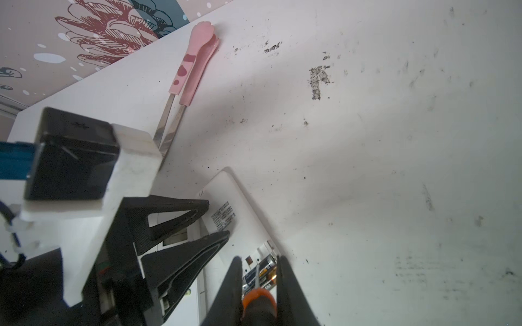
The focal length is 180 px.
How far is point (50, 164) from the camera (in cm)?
7.2
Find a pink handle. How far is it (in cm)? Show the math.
Position in the image: (202, 33)
Edge pixels: (168, 91), (208, 21)
Size in pixels = √((208 − 168)² + (91 − 21)²) = 81 px
Real size ≈ 12.3 cm
Distance from the camera = focal length × real size ÷ size in pixels = 180 × 12.3 ÷ 81 = 27.3 cm
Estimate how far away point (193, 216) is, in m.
0.198
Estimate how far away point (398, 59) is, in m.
0.201
